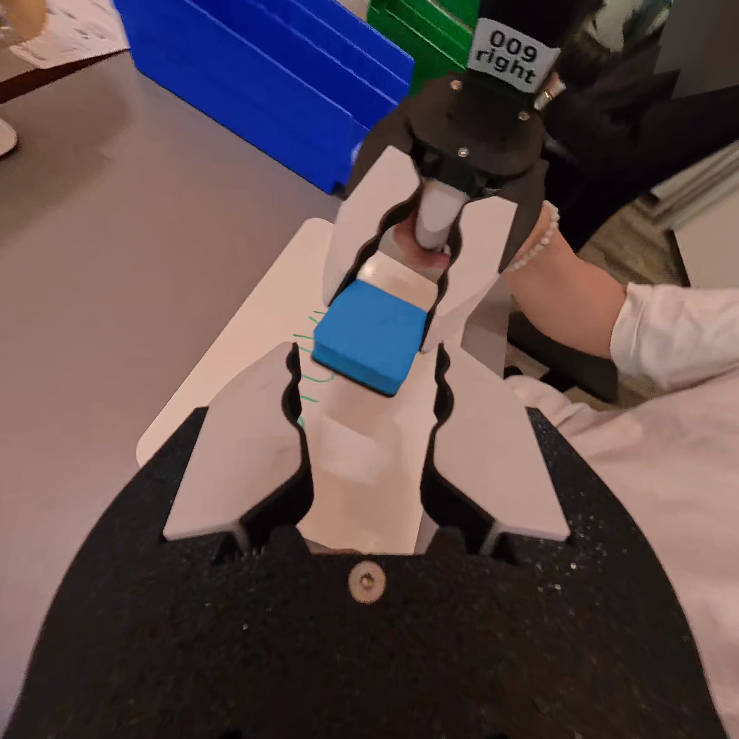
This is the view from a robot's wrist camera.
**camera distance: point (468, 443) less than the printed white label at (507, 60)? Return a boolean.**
true

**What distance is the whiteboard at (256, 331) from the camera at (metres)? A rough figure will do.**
about 0.29 m

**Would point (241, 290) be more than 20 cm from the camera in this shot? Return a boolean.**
true

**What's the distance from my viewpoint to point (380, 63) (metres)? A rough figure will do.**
about 0.43 m

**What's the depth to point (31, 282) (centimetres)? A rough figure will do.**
about 24 cm

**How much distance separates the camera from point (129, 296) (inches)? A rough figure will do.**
about 10 in

